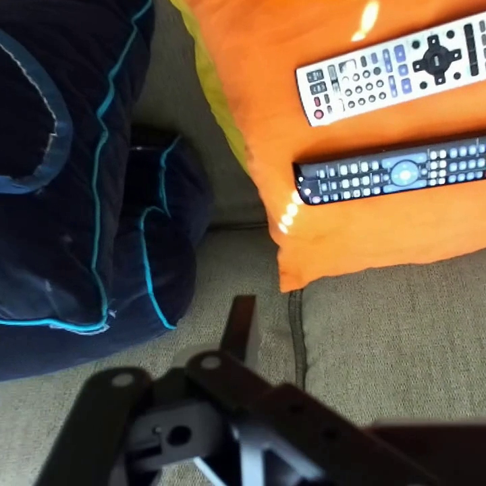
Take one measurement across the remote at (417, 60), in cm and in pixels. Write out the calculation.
Actual span ≈ 5.1 cm
Opposite edges: (409, 35), (428, 95)
Apparent span = √((428 − 409)² + (95 − 35)²) = 63 px
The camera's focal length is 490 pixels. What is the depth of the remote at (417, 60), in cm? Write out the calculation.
Depth = focal length × actual span / apparent span = 490 × 5.1 / 63 = 39.7 cm
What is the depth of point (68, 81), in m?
0.46
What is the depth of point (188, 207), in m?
0.64
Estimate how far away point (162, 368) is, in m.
0.59
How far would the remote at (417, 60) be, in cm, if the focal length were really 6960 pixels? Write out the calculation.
Depth = focal length × actual span / apparent span = 6960 × 5.1 / 63 = 563.4 cm
